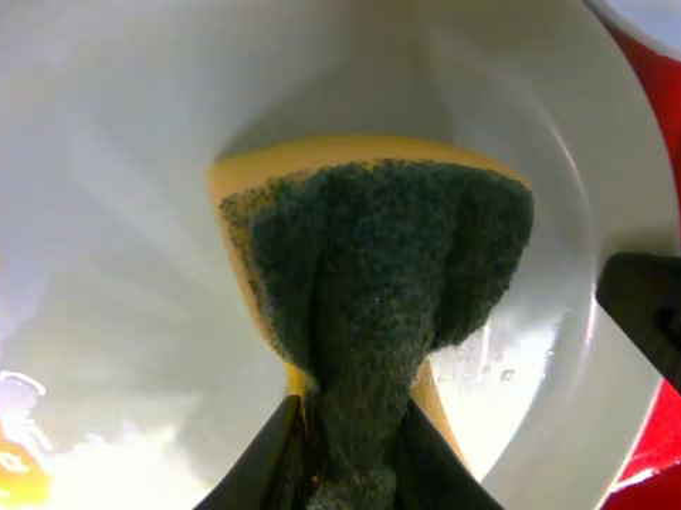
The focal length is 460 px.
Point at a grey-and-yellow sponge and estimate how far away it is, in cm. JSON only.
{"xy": [376, 227], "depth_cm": 6.9}
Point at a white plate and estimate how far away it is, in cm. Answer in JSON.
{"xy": [74, 101], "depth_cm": 7.8}
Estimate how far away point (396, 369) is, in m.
0.07
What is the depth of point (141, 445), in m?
0.10
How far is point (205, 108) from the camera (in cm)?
8.7
